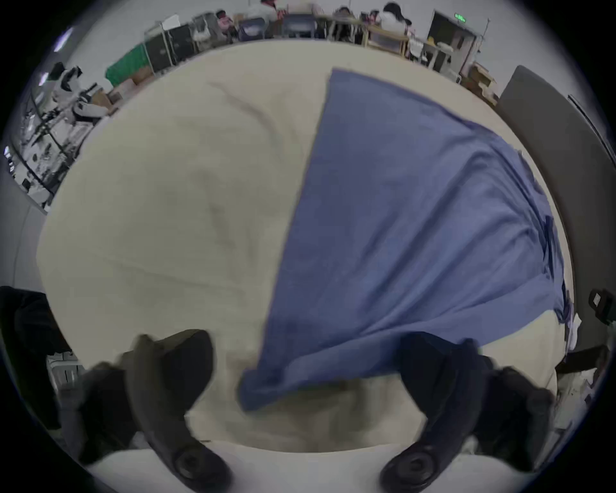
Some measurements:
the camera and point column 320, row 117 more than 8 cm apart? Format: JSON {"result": true}
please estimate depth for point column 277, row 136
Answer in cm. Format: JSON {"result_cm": 17.6}
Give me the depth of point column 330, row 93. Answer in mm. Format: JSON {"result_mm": 205}
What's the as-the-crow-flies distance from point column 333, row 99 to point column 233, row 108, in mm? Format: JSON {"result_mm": 142}
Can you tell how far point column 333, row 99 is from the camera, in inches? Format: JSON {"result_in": 7.8}
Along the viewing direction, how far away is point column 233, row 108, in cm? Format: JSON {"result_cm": 19.6}
